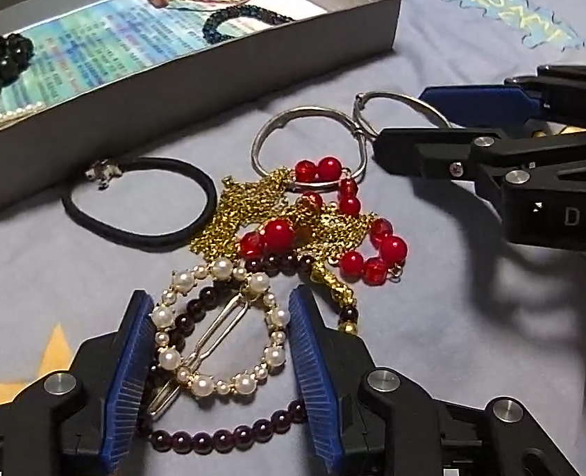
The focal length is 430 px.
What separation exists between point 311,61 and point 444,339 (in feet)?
0.456

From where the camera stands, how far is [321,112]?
0.182m

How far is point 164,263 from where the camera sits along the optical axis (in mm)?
132

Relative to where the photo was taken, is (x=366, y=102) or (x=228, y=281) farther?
(x=366, y=102)

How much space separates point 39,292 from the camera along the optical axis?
12.0 centimetres

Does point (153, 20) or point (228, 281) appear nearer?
point (228, 281)

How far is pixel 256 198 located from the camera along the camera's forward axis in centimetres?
15.0

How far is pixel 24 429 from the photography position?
58mm

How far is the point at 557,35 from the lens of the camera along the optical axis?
30.1cm

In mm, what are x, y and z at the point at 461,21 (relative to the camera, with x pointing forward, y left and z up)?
(278, -135, 158)

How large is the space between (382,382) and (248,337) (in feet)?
0.169

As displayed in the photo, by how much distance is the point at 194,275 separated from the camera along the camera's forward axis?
126mm

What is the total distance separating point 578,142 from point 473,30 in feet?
0.674

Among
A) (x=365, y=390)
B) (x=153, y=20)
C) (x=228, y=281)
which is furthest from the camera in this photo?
(x=153, y=20)

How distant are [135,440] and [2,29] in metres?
0.289

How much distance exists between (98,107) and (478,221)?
148mm

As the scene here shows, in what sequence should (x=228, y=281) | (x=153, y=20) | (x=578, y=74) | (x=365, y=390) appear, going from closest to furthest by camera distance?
(x=365, y=390) < (x=228, y=281) < (x=578, y=74) < (x=153, y=20)

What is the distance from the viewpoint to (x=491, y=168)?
12.3 centimetres

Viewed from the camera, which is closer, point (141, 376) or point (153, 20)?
point (141, 376)

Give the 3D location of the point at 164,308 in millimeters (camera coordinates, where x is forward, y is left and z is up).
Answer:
(117, 36, -20)

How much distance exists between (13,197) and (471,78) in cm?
23.5

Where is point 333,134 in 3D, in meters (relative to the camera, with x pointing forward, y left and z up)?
(0.175, -0.018, 0.043)

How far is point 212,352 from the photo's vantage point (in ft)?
0.390
